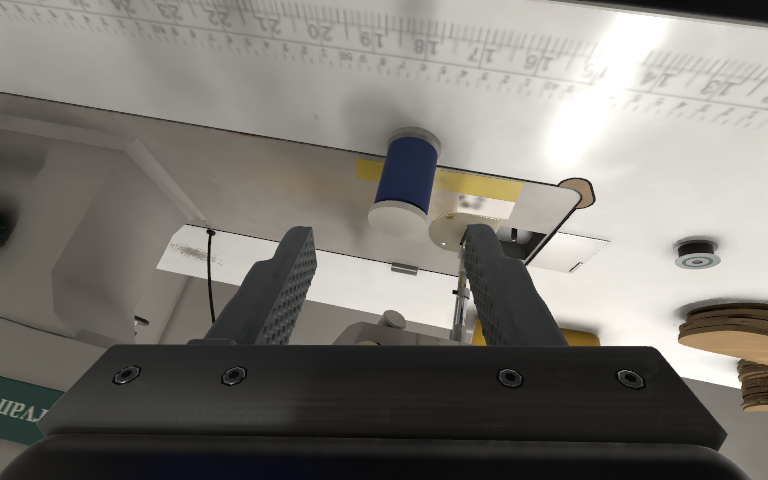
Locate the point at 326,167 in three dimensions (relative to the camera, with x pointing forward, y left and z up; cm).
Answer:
(27.7, 4.2, 5.3)

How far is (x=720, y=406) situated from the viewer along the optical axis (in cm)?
173.5

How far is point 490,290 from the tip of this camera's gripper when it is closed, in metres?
0.059

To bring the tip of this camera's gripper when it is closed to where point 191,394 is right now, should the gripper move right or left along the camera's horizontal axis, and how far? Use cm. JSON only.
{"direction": "left", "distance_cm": 3.6}

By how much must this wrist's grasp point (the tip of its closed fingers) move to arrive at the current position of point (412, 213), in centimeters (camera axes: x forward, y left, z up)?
(3.6, -1.3, 1.6)

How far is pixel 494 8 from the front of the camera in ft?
0.504

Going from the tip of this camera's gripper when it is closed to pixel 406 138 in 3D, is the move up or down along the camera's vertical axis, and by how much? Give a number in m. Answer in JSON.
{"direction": "up", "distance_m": 0.061}

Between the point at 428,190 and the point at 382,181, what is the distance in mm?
26

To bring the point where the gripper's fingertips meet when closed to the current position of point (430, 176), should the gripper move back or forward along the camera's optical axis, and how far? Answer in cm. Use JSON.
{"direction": "forward", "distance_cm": 5.3}

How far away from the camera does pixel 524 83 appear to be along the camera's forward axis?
0.181 m

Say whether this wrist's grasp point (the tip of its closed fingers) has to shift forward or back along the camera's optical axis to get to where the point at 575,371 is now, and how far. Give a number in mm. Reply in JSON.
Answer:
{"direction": "back", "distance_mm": 95}

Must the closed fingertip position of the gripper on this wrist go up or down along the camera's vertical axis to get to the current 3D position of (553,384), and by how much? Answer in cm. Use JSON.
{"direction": "down", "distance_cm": 2.3}

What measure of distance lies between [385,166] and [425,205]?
34 millimetres

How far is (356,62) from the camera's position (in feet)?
0.625

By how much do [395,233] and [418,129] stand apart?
62 mm

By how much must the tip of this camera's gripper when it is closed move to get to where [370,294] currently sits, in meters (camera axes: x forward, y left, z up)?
(0.362, 0.021, -0.073)

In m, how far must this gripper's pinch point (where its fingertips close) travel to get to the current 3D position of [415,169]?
0.064

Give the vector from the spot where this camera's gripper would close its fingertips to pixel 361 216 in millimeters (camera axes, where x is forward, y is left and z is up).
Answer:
(168, 22, 23)

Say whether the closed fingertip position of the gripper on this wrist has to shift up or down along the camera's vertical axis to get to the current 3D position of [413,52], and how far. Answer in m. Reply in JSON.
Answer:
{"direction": "up", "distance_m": 0.091}

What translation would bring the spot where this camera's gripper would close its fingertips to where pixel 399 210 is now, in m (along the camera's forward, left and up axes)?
(0.036, -0.006, 0.018)
